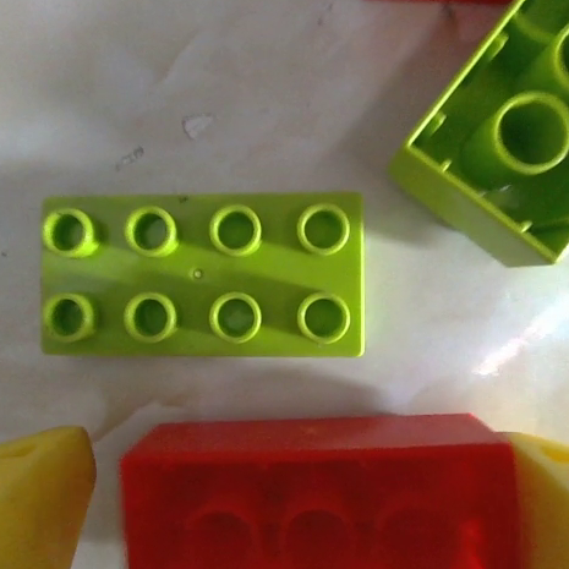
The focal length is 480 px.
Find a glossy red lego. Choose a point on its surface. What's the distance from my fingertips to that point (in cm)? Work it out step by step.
Where the fingertips would meet: pixel (288, 455), depth ≈ 9.4 cm
Glossy red lego: pixel (383, 492), depth ≈ 7.8 cm
Ahead = object depth - fingertip depth = 7.8 - 9.4 = -1.6 cm
Right of the fingertips ≈ 1.5 cm
Down from the fingertips ≈ 0.1 cm
Total distance = sqrt(ahead^2 + right^2 + down^2) = sqrt((-1.6)^2 + 1.5^2 + 0.1^2) = 2.2 cm
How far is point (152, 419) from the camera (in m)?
0.103
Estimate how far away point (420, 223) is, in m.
0.100
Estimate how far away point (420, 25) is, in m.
0.101
